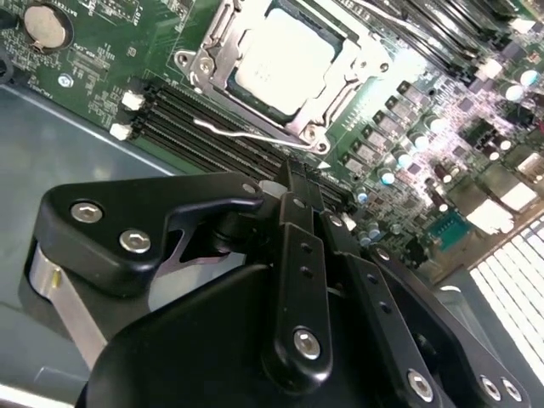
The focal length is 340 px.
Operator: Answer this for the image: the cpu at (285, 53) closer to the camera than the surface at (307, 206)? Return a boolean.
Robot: false
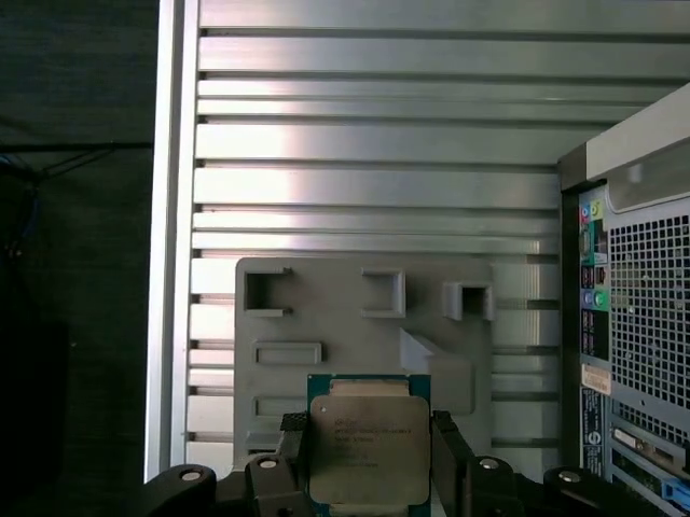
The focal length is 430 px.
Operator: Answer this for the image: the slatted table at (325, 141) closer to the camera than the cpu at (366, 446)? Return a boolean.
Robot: false
